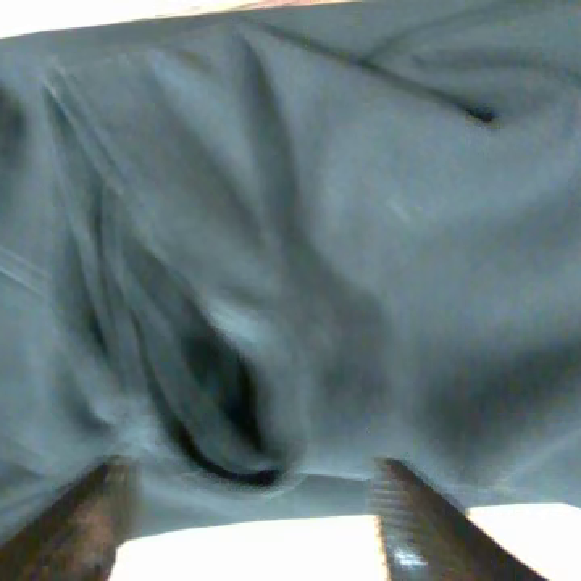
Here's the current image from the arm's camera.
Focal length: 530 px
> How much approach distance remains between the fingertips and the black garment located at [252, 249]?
11.6 cm
